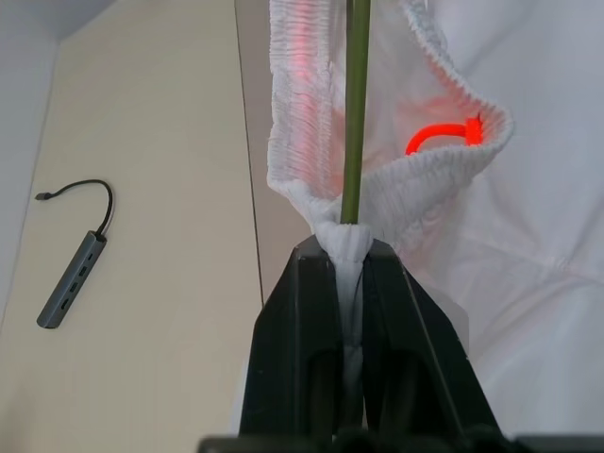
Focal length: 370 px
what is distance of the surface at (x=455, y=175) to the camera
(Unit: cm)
approx. 10.1 centimetres
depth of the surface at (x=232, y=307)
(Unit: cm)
approx. 33.4 centimetres
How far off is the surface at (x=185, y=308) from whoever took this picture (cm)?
approx. 36.3 centimetres
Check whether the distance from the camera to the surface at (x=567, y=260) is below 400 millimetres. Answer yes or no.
yes
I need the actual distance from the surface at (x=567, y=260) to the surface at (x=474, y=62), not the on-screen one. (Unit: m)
approx. 0.165 metres
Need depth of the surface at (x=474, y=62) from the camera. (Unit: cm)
approx. 28.3 centimetres
